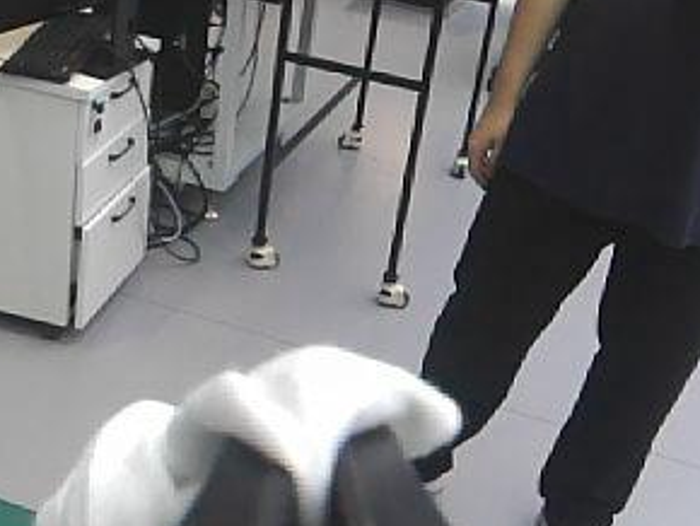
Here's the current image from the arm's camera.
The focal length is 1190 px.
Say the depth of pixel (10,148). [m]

It's roughly 2.627 metres from the lens.

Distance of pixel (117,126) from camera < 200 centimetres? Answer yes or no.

No

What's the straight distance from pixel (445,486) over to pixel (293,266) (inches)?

It comes to 38.9 inches.

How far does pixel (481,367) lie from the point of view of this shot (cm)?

I'd say 209.6 centimetres.

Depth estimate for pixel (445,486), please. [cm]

I'd say 249.2 centimetres.

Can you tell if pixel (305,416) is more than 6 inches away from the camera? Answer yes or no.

No

